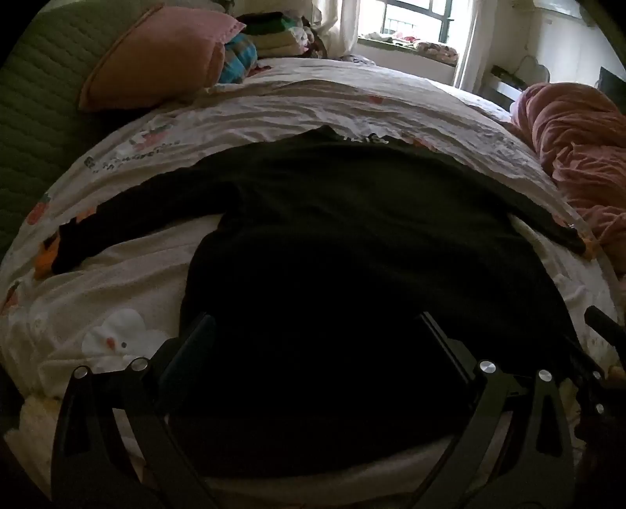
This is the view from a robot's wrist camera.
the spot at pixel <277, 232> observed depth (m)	0.20
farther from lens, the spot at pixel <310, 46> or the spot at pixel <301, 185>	spot at pixel <310, 46>
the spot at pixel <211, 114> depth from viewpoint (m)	0.47
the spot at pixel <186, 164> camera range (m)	0.33
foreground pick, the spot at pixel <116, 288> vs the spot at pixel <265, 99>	spot at pixel <116, 288>
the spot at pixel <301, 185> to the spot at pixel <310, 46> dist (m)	1.96
